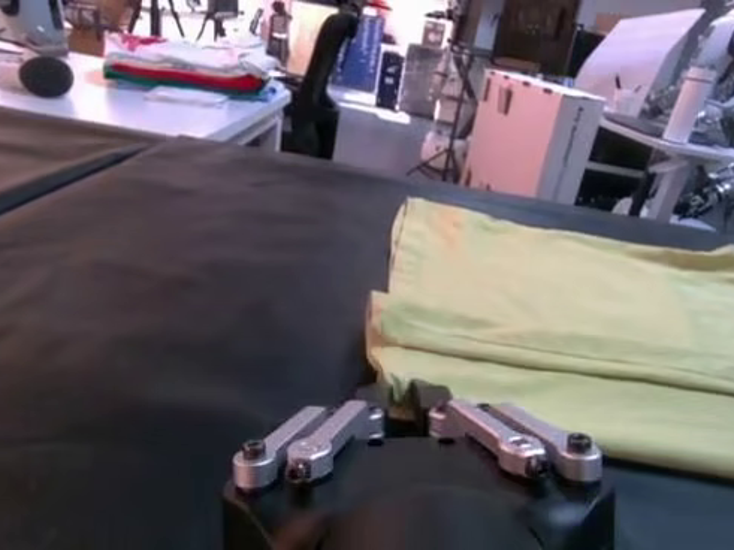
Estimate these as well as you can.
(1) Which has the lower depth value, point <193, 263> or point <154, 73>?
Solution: Point <193, 263>
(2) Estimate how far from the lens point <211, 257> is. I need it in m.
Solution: About 0.356 metres
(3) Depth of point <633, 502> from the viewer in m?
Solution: About 0.211 metres
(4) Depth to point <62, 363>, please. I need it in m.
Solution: About 0.235 metres
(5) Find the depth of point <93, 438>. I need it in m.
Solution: About 0.199 metres
